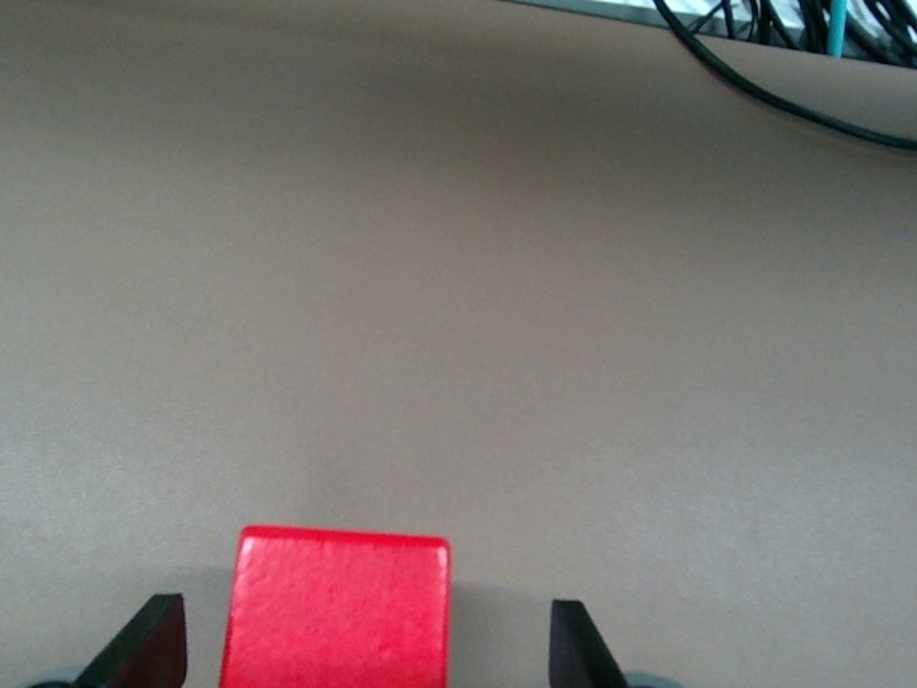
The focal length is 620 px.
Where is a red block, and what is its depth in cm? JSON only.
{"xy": [334, 658], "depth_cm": 13.9}
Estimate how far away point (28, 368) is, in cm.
24.8
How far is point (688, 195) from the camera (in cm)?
30.7
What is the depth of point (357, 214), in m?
0.285
